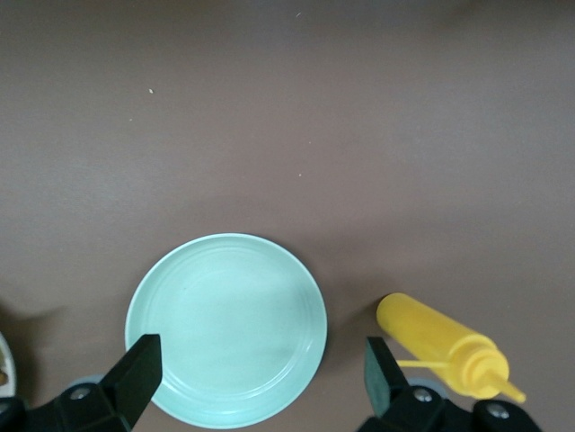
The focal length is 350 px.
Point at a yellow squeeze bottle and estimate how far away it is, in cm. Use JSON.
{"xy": [462, 355], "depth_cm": 25.9}
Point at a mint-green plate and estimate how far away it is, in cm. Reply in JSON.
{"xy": [232, 303], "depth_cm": 36.7}
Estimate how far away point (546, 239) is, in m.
0.42
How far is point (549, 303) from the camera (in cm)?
42.7
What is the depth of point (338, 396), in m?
0.39
